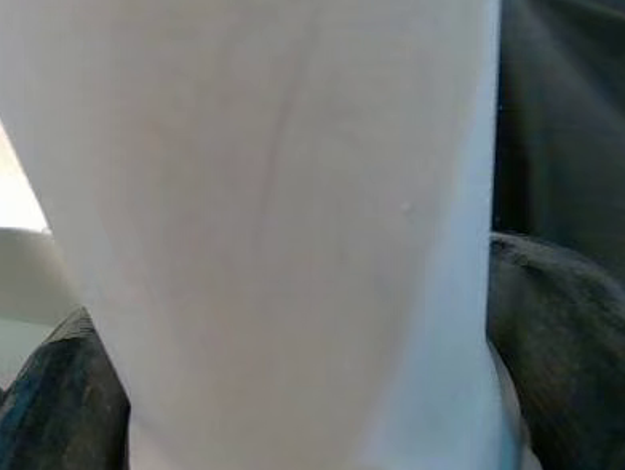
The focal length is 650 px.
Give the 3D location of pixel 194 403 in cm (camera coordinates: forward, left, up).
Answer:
(5.5, 1.0, -1.4)

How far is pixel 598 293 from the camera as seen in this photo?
69 mm

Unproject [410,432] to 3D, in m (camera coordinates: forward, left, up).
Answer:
(0.056, -0.008, -0.017)

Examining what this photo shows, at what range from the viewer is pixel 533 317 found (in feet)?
0.22

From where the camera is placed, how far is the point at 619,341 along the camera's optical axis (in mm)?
64

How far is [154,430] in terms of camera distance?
6.0 centimetres

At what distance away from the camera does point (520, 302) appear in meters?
0.07

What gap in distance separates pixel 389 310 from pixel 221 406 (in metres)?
0.02

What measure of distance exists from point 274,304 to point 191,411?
0.042ft

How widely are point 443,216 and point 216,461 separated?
0.03m

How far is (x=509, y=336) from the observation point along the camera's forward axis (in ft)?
0.22

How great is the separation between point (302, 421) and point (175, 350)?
12 millimetres

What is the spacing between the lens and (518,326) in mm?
67

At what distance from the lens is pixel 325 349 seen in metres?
0.05

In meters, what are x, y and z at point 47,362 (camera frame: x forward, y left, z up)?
(0.064, 0.027, -0.013)

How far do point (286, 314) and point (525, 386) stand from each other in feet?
0.10

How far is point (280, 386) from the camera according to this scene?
5.3 cm
